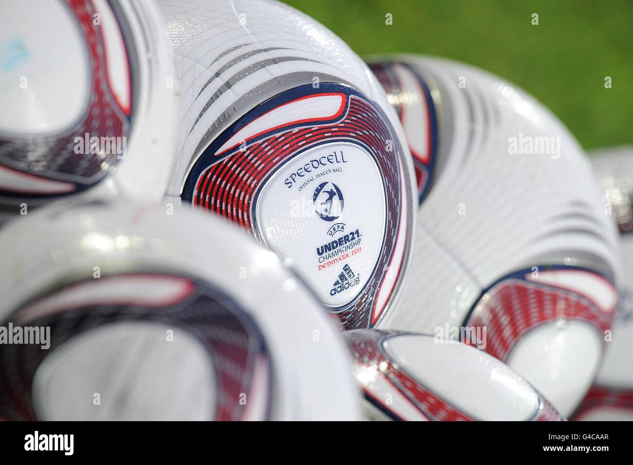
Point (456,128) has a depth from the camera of 0.584m.
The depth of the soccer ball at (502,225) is 0.575m.
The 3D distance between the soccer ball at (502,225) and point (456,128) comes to 0.057m.
